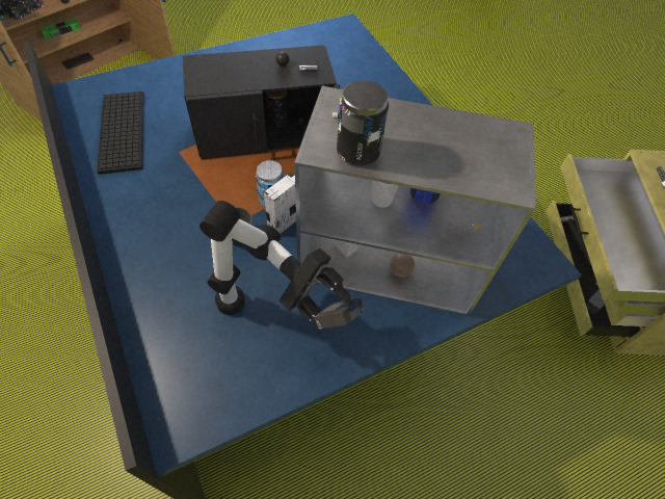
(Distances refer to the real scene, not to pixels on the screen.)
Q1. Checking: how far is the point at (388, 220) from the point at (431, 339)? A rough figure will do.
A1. about 1 ft

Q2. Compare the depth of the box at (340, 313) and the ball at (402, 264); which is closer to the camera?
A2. the box

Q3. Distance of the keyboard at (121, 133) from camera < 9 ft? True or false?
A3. true

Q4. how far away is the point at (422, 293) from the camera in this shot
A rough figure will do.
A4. about 4 ft

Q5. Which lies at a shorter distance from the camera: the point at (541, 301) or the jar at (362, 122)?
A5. the jar at (362, 122)

